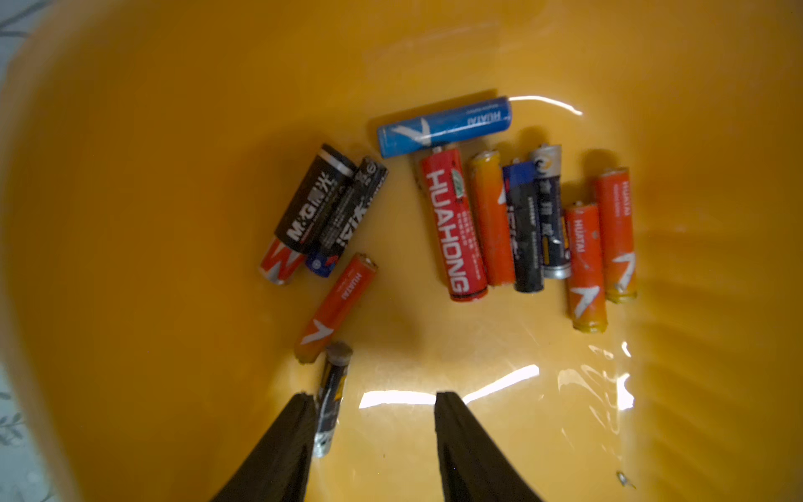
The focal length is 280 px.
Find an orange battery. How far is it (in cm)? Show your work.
Location: (352, 283)
Edges: (299, 361), (369, 258)
Apparent size = √((369 − 299)² + (361 − 258)²) = 125 px
Physical size ≈ 4.3 cm
Depth = focal length × physical size / apparent size = 280 × 4.3 / 125 = 9.6 cm
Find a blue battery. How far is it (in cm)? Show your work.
Location: (486, 117)
Edges: (379, 144), (511, 111)
Apparent size = √((511 − 379)² + (144 − 111)²) = 136 px
Physical size ≈ 4.0 cm
Depth = focal length × physical size / apparent size = 280 × 4.0 / 136 = 8.2 cm
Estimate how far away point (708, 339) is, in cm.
9.2
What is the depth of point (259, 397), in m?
0.101
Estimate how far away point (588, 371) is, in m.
0.110
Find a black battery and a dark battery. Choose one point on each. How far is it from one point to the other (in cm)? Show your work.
Black battery: at (330, 173), depth ≈ 8.7 cm
Dark battery: at (517, 173), depth ≈ 8.8 cm
Offset across the image ≈ 5.8 cm
Depth offset = 8.8 − 8.7 = 0.1 cm
Straight-line distance = √(offset across the image² + depth offset²) = √(5.8² + 0.1²) = 5.8 cm
